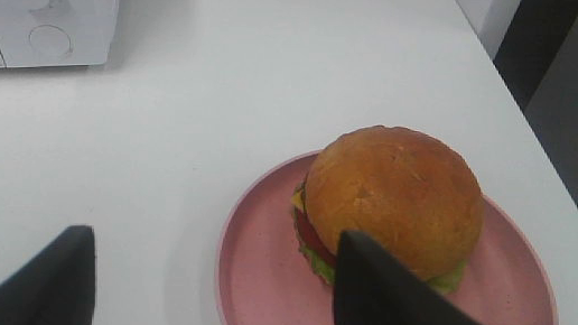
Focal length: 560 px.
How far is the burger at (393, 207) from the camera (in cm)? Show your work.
Real size ≈ 11.5 cm
Edges: (292, 200), (483, 215)
Size in the image = sqrt((483 - 292)^2 + (215 - 200)^2) = 192 px
Depth = focal length * real size / size in the image = 560 * 11.5 / 192 = 33.5 cm
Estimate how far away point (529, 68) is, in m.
1.17
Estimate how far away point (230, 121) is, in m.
0.48
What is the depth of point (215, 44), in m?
0.56
